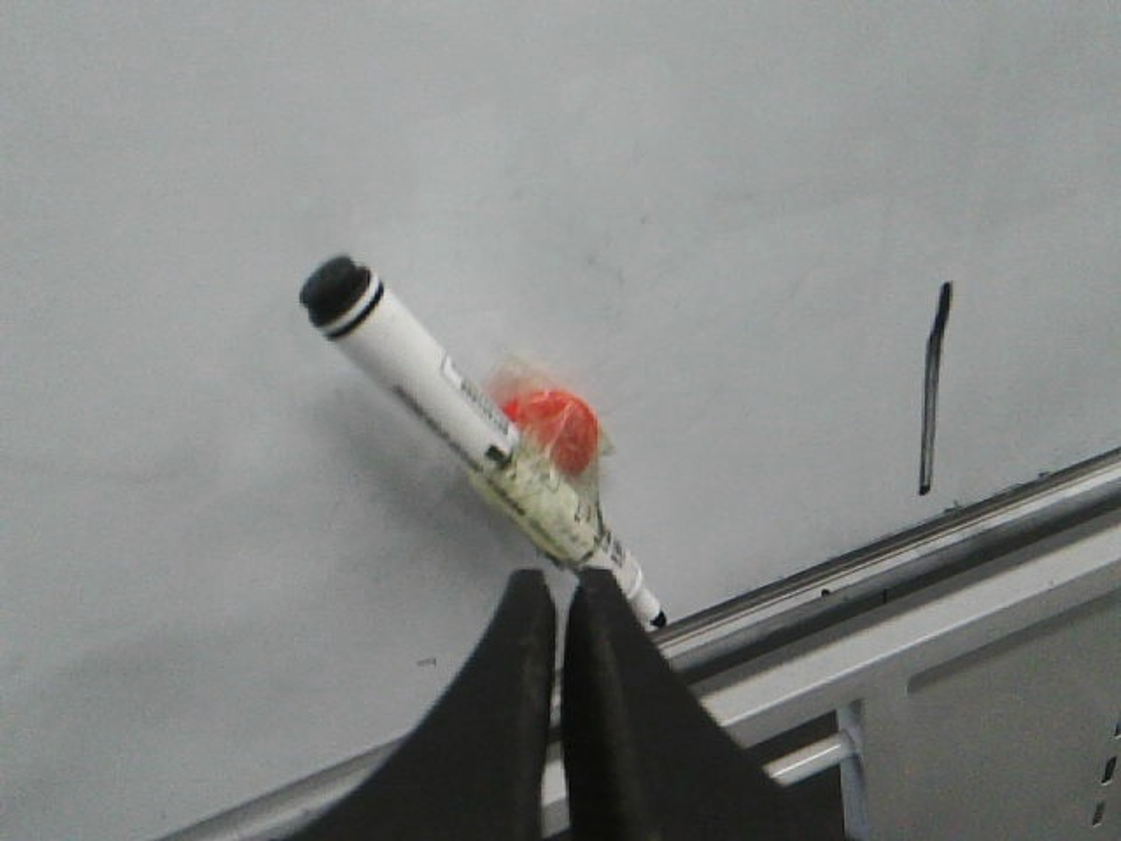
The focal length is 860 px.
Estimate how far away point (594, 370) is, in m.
0.216
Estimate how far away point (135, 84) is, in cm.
15.7
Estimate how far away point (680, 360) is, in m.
0.222
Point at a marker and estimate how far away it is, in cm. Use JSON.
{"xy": [352, 307], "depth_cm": 16.4}
